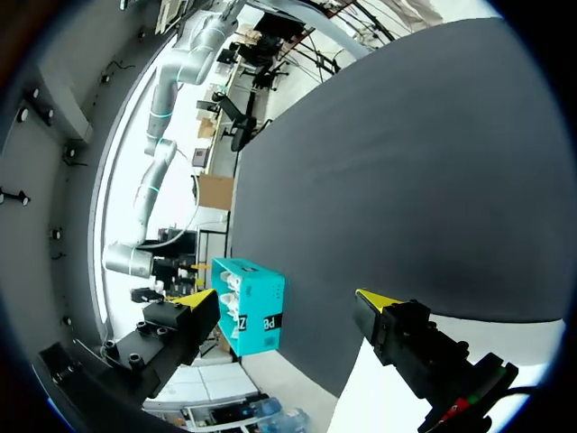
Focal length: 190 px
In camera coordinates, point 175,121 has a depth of 2.82 m.
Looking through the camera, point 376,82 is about 0.36 m away.
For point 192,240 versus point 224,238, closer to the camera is point 192,240.
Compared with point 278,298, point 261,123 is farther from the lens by 2.48 m.
